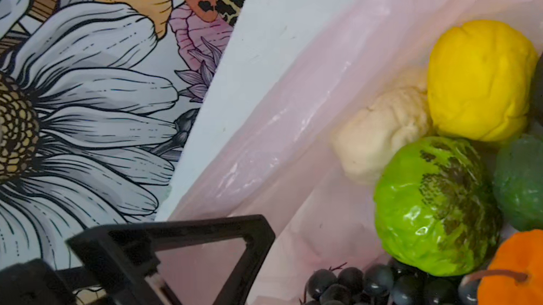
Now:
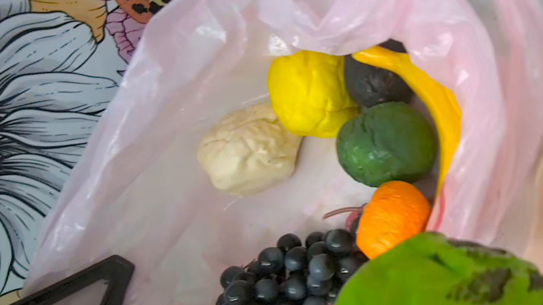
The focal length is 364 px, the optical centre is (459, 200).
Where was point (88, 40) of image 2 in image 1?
[149, 36]
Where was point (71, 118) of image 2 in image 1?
[121, 118]
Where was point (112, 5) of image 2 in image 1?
[178, 0]
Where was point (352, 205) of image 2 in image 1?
hidden
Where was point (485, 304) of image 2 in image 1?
moved
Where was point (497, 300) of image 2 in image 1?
moved
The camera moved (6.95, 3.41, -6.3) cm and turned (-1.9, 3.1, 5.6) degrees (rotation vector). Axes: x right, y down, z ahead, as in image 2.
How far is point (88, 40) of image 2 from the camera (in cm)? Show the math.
Match in image 1: (149, 36)
Lens distortion: small, but non-square pixels can throw off triangulation
Depth by eye ≈ 44.0 cm
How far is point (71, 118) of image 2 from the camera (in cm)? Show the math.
Match in image 1: (121, 118)
Lens distortion: small
Corrected for the turn = (121, 118) rotated by (1.9, -3.1, -5.6) degrees = (72, 137)
Parallax in y = 137 - 118 = 19 px
Pixels from centre = 137 - 200 = -63 px
Depth = (focal length * move down - pixels from centre * move ahead) / parallax = (364 * 3.41 - (-63) * (-6.3)) / 19 = (1241.24 - 396.9) / 19 = 844.34 / 19 = 44.4 cm
